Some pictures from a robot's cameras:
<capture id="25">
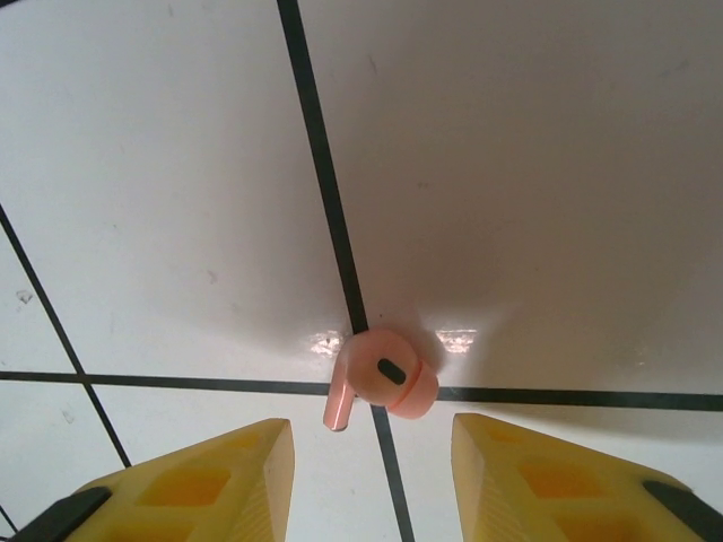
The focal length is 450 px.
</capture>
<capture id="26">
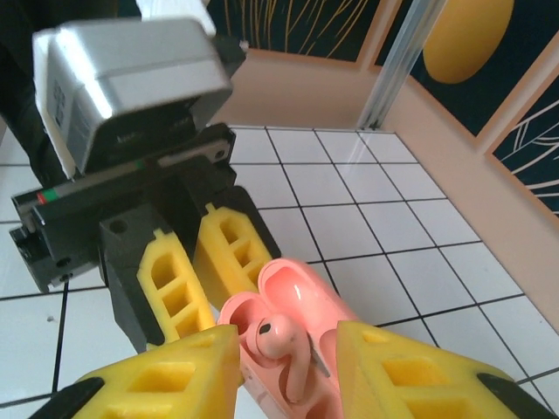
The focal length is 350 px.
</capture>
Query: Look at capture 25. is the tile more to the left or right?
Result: Left.
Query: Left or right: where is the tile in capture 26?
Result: Right.
